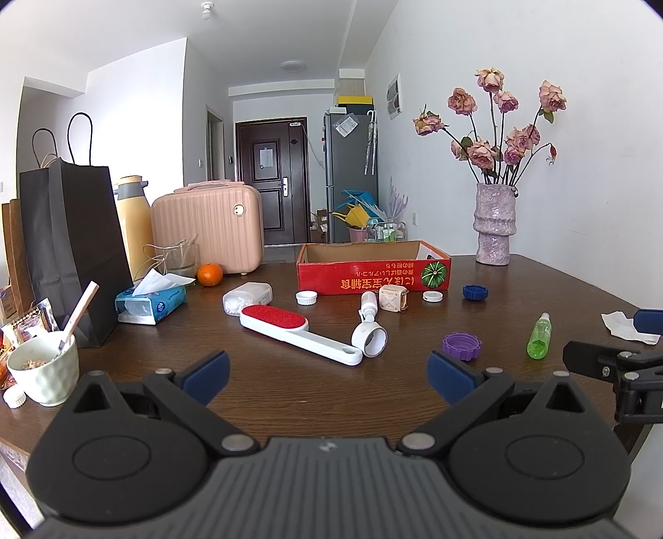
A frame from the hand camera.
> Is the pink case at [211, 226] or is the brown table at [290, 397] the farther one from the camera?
The pink case.
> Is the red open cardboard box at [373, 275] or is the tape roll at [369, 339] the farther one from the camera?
The red open cardboard box.
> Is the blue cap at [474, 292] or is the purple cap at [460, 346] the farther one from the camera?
The blue cap.
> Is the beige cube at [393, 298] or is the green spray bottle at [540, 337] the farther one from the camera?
The beige cube.
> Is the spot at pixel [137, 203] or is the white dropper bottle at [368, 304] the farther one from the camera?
The spot at pixel [137, 203].
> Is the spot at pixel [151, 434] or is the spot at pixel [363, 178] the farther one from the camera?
The spot at pixel [363, 178].
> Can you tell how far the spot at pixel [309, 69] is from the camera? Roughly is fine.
367 cm.
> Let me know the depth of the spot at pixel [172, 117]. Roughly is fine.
247 cm.
